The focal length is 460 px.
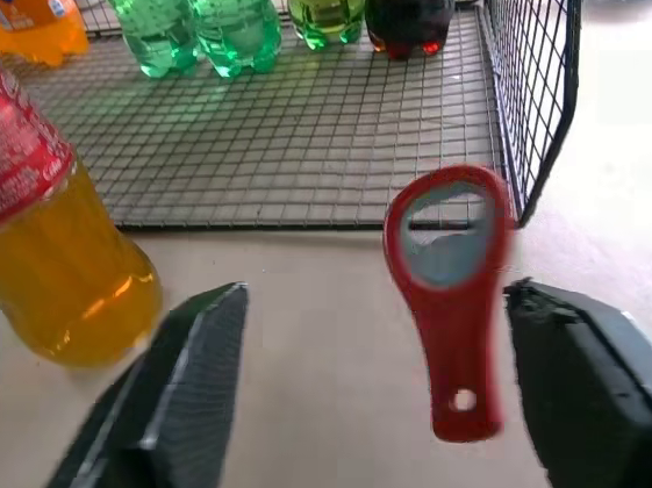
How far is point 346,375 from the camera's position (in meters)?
0.165

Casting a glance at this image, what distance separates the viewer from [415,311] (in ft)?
0.316

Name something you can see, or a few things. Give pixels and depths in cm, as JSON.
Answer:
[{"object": "slim red bottle opener", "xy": [452, 286], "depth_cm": 9.3}]

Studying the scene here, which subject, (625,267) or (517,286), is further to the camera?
(625,267)

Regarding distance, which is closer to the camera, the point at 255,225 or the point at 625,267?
the point at 625,267

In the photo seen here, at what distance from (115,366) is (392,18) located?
262mm

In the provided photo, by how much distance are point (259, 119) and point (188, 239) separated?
0.352ft

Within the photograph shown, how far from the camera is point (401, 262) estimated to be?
0.332ft

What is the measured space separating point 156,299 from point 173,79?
224 mm

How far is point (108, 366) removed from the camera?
18.8 cm

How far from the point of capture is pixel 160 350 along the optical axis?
70 millimetres

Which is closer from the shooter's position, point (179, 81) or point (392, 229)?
point (392, 229)

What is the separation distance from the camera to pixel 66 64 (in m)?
0.409

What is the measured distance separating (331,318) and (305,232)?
53mm

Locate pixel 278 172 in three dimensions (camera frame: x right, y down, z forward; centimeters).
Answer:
(-2.6, -4.0, 25.5)

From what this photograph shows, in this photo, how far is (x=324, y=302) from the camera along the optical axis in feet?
0.622

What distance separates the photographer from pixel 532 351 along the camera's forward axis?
8.6 cm

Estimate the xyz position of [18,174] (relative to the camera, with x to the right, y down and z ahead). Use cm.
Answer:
(-9.3, -2.1, 13.7)
